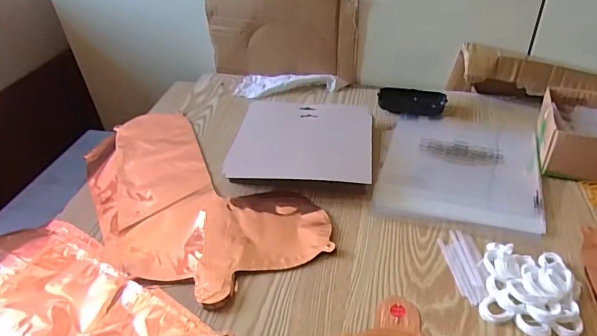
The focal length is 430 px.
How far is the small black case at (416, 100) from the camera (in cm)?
73.9
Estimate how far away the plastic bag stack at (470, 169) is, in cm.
61.3
